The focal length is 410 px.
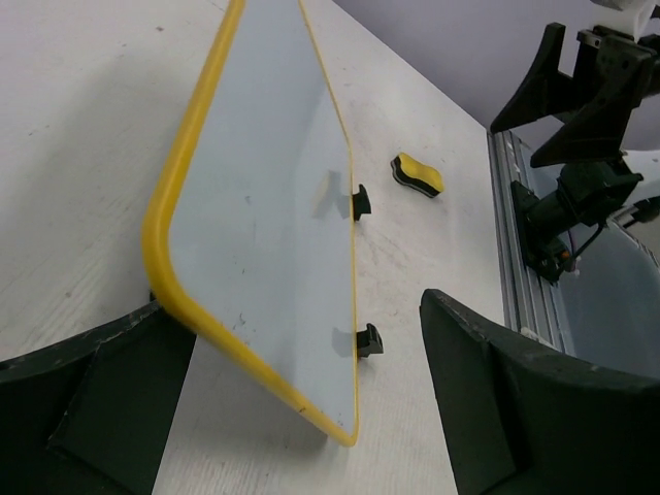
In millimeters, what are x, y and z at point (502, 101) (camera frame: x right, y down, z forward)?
(361, -299, 803)

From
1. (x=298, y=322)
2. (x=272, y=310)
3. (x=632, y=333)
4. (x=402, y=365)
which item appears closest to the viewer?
(x=272, y=310)

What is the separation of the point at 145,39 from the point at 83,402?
39.6 centimetres

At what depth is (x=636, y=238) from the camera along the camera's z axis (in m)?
1.033

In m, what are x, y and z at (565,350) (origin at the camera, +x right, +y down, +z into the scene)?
(0.314, 0.127, 0.517)

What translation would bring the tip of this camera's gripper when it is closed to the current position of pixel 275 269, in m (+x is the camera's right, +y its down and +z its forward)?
(-0.015, -0.009, 0.033)

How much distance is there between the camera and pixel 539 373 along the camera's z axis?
71 mm

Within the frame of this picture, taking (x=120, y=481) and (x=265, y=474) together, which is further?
(x=265, y=474)

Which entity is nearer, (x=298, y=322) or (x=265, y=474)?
(x=298, y=322)

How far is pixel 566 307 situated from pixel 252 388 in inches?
20.25

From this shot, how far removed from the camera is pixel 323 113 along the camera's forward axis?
0.327 m

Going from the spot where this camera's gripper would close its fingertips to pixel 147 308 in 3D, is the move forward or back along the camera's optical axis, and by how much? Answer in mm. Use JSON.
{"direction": "back", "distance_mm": 29}

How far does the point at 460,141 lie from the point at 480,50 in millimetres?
209

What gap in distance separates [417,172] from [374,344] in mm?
271

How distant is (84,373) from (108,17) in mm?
401

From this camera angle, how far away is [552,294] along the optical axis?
580 mm

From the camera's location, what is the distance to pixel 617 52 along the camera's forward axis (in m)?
0.369

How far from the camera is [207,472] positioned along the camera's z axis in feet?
0.730

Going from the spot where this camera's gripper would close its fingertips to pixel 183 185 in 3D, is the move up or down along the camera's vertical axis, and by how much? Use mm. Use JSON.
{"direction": "up", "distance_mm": 37}

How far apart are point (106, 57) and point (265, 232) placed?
277 millimetres

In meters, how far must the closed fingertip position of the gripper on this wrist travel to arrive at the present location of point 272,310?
0.028

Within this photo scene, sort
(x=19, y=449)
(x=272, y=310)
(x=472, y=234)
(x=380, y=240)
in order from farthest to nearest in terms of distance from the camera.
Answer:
1. (x=472, y=234)
2. (x=380, y=240)
3. (x=272, y=310)
4. (x=19, y=449)

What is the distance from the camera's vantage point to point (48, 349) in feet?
0.295

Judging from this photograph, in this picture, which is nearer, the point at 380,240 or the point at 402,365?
the point at 402,365

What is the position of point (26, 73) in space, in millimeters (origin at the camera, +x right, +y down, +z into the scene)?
(-213, -128, 288)

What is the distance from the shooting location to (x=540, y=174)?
0.832 metres

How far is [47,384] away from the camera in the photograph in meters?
0.071
